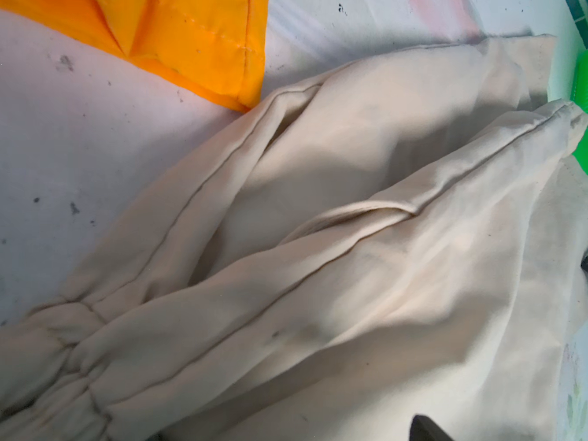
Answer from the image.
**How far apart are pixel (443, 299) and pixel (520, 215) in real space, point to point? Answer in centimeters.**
10.5

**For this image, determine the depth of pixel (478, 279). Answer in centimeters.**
17.5

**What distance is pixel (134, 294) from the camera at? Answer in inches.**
3.6

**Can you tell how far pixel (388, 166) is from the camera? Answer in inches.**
6.5

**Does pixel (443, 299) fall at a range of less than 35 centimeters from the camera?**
Yes.

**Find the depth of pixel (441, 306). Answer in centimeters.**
15.6

